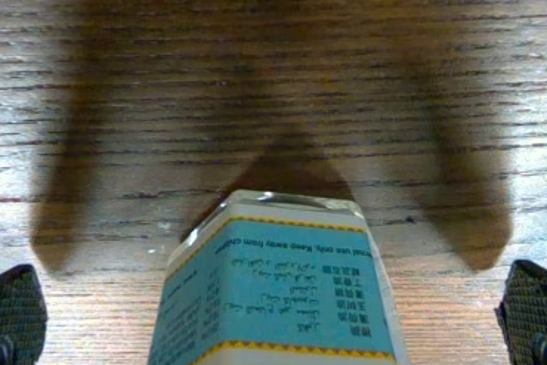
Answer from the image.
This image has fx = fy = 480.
* **the container at (278, 315) lateral offset:** right 0.1 cm
* **viewer distance to the container at (278, 315):** 6.4 cm
